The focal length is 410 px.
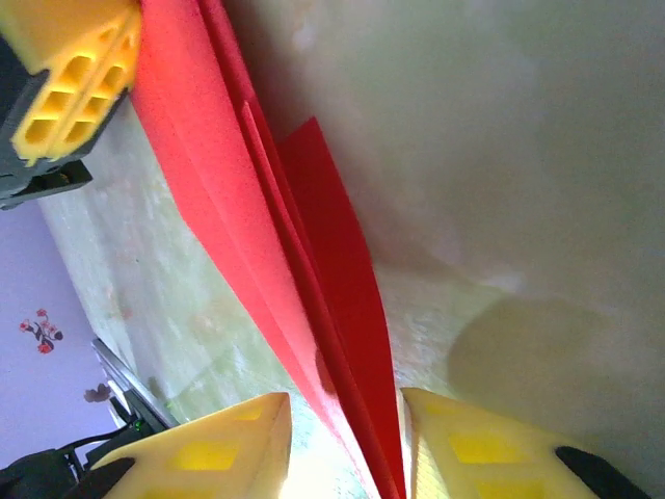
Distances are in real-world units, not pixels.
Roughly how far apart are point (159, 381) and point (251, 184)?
0.297 m

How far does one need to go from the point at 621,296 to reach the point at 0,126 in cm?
14.6

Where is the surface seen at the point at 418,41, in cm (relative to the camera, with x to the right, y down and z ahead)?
(1.3, -3.3, 6.4)

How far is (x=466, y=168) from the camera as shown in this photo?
65 millimetres

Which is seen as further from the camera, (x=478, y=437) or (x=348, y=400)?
(x=348, y=400)

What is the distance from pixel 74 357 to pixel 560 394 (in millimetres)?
750

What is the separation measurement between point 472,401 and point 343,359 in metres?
0.028

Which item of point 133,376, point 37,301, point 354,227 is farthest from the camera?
point 37,301

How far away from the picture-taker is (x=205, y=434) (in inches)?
2.83

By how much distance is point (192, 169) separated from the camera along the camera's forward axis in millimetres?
135

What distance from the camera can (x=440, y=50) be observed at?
0.201 ft

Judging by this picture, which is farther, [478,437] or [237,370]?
[237,370]

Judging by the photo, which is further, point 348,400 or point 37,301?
point 37,301

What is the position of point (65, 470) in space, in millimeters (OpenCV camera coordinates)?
(-251, 205, 373)

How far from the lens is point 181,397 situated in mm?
293

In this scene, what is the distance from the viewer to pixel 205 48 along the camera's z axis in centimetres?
9.2

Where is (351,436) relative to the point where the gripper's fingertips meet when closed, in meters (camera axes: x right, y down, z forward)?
(0.002, 0.007, 0.002)

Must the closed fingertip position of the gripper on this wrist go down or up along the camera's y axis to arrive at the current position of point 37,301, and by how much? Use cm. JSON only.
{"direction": "down", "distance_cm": 4.2}

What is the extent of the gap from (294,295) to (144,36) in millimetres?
94

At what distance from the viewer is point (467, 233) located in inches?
2.73

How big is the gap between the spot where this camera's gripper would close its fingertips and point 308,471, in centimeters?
8.6

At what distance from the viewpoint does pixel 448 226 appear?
7.1cm

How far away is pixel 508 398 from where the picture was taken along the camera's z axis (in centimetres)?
7.5

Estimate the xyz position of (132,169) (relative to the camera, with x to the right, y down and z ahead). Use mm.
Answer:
(-97, -38, 192)

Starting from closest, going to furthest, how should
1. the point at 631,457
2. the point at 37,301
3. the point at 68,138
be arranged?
the point at 631,457, the point at 68,138, the point at 37,301

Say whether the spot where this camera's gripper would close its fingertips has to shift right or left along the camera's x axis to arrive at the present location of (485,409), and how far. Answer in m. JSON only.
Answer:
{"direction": "right", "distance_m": 0.028}

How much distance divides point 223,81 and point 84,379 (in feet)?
2.386
